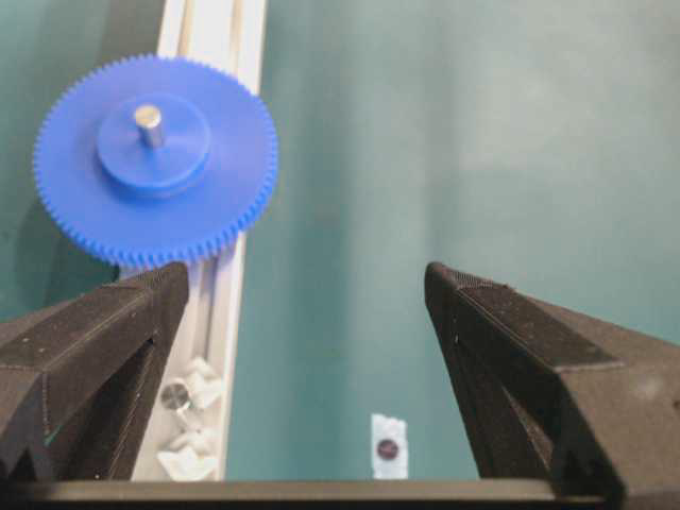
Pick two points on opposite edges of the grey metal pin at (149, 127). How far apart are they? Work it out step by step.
True size ≈ 2.0 cm
Edges: (146, 104), (152, 147)
Apparent size = √((152 − 146)² + (147 − 104)²) = 43 px
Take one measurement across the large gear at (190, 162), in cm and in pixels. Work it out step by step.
True size ≈ 11.9 cm
Edges: (34, 162), (276, 162)
Apparent size = 276 − 34 = 242 px
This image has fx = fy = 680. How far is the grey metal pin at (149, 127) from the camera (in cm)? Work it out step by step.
Distance = focal length × true size / apparent size = 680 × 2.0 / 43 = 31.6 cm
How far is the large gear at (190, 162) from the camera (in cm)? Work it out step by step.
Distance = focal length × true size / apparent size = 680 × 11.9 / 242 = 33.4 cm
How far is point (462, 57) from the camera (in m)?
0.456
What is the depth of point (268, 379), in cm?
34.6
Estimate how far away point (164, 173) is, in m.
0.323
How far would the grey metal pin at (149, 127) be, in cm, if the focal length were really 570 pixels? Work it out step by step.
Distance = focal length × true size / apparent size = 570 × 2.0 / 43 = 26.5 cm
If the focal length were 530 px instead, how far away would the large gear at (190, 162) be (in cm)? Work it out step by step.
Distance = focal length × true size / apparent size = 530 × 11.9 / 242 = 26.1 cm
